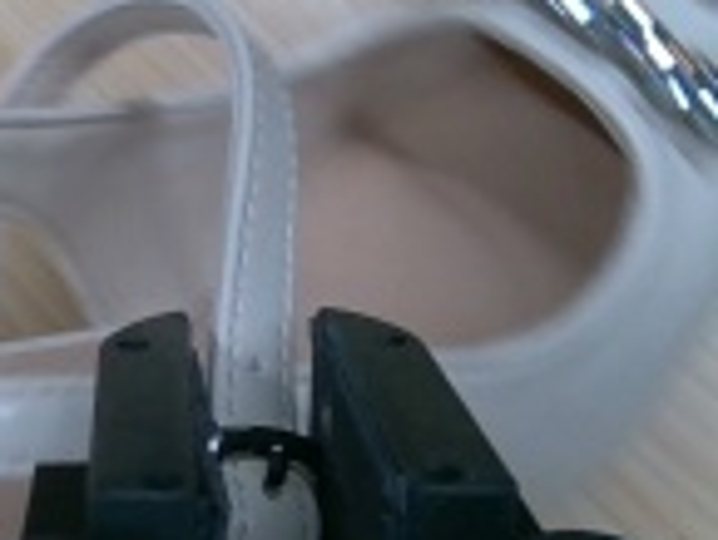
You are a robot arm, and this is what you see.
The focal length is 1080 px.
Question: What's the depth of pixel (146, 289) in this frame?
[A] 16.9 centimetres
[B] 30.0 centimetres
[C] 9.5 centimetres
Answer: A

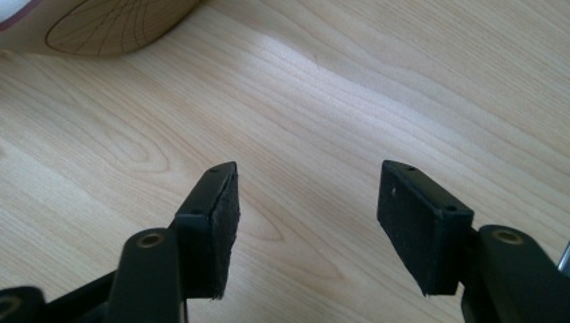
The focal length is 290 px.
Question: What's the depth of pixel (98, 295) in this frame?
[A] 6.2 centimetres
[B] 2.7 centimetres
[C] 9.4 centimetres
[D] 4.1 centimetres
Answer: A

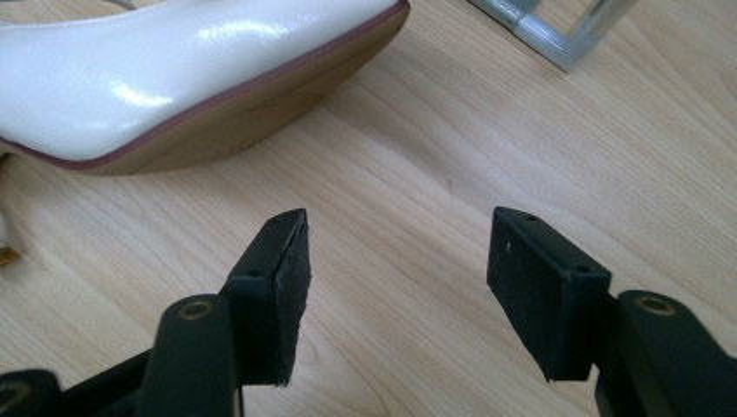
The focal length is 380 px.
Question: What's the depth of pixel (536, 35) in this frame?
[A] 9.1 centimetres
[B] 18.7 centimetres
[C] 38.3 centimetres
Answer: B

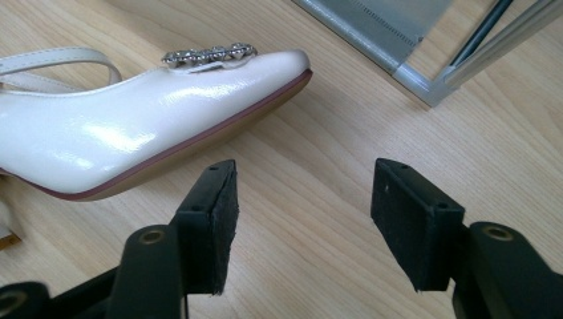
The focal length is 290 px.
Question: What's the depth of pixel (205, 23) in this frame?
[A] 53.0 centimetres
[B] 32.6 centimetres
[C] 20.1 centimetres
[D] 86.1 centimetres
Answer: C

